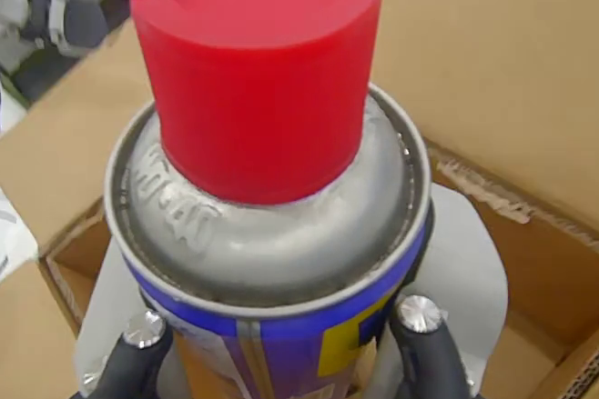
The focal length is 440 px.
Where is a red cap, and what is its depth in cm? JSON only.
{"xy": [257, 16], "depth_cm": 5.4}
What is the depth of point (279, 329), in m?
0.077
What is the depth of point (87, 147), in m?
0.343
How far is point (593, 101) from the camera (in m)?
0.194
